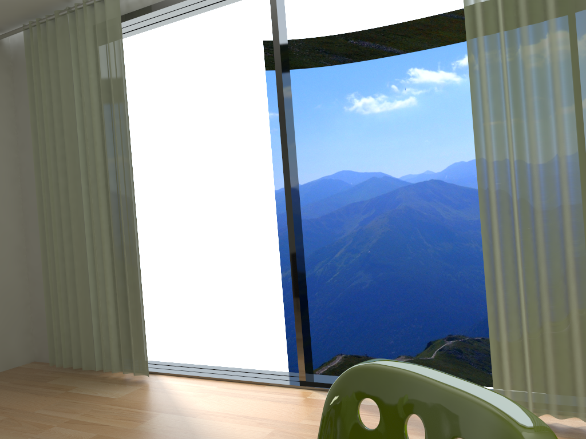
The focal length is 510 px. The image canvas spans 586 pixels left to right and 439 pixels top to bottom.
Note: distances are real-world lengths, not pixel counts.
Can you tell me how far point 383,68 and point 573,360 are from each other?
7.44 meters

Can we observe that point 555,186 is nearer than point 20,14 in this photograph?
Yes

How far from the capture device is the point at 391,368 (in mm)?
772

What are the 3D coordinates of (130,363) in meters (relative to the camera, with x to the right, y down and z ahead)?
(-1.10, 0.98, 3.44)

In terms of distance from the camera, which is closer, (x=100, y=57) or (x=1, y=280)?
(x=100, y=57)

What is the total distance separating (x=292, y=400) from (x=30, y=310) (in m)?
2.51

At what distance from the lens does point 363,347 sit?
9.10 m

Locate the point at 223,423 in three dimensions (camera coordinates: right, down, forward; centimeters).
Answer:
(-35, 102, 252)

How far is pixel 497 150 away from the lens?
229 cm

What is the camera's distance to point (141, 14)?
3.41 meters

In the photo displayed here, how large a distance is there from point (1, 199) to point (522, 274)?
12.2 ft

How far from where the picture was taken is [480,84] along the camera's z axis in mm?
2349

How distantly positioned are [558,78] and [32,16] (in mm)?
3569

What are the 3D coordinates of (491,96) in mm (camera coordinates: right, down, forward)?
(893, -553, 2286)

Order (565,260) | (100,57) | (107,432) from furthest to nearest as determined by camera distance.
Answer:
(100,57), (107,432), (565,260)

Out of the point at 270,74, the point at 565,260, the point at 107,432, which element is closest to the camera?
the point at 565,260

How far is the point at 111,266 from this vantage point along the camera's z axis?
3.49 m

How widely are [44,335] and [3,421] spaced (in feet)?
4.28

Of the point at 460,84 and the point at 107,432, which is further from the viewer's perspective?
the point at 460,84

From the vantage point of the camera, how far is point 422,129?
28.5ft

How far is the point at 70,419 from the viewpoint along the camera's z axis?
2.74 metres

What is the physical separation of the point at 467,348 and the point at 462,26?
5.35 meters

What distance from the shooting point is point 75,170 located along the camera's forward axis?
11.8 feet
